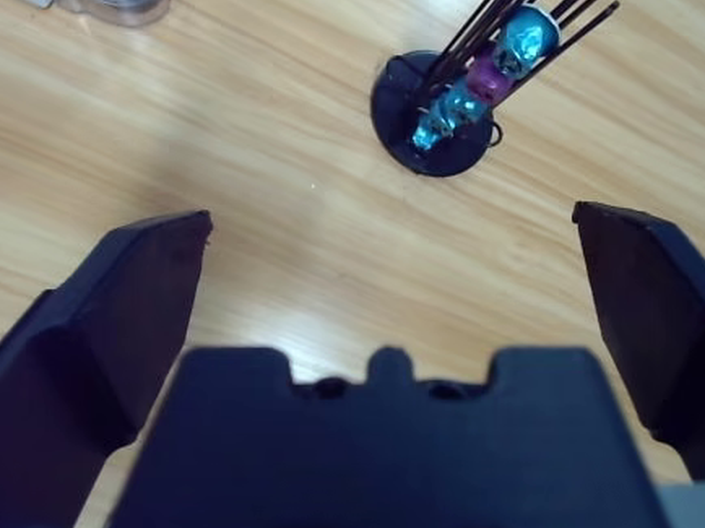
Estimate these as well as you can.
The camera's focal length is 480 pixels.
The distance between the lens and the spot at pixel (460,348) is 39 centimeters.
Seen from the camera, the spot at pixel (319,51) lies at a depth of 38 centimeters.
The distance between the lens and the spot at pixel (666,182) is 46 centimeters.
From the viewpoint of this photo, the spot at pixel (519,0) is 24 centimeters away.
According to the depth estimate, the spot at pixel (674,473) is 43 centimeters from the camera.
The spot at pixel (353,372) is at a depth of 37 centimeters.
